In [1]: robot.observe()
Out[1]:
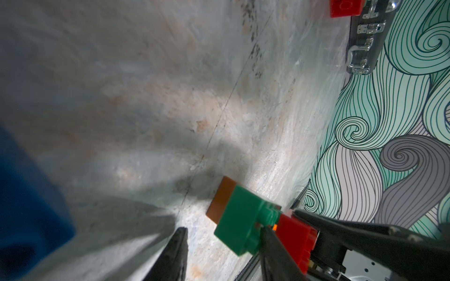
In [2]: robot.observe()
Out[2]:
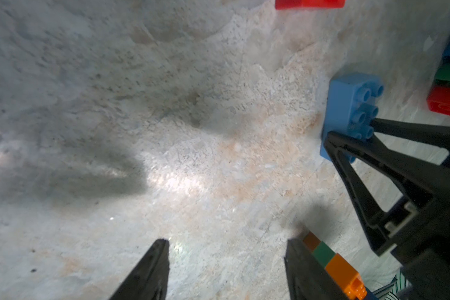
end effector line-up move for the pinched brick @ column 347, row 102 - Right by 8.6 centimeters, up by 3.8 centimeters
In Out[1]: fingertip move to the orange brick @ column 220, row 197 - Left by 0.1 centimeters, up by 0.1 centimeters, forward by 2.6 centimeters
